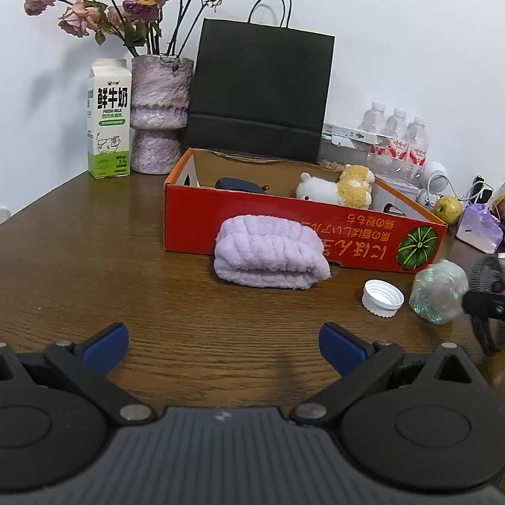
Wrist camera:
farther object (the lilac towel | the red cardboard box) = The red cardboard box.
the lilac towel actual length = 0.095 metres.
estimated 3D distance, the milk carton at (110, 78) to the lilac towel at (260, 250) = 0.438 metres.
object width the lilac towel = 0.062 metres.
